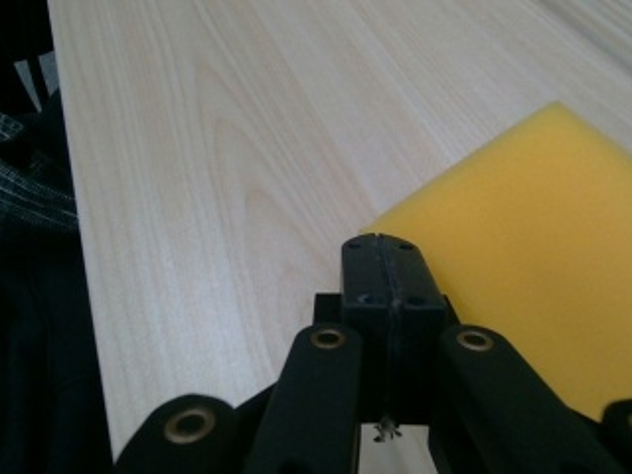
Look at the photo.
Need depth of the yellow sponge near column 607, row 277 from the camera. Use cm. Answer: Around 11.3 cm.
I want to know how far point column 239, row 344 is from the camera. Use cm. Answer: The depth is 14.0 cm.
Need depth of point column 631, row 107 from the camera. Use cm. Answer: 14.8 cm from the camera.
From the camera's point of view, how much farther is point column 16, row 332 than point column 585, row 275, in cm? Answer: I'd say 10.5 cm.
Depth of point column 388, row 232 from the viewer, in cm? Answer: 14.7 cm from the camera.
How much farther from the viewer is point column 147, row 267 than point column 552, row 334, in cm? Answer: Just about 6.1 cm.
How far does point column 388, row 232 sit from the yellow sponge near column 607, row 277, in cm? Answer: 6.6 cm or so.
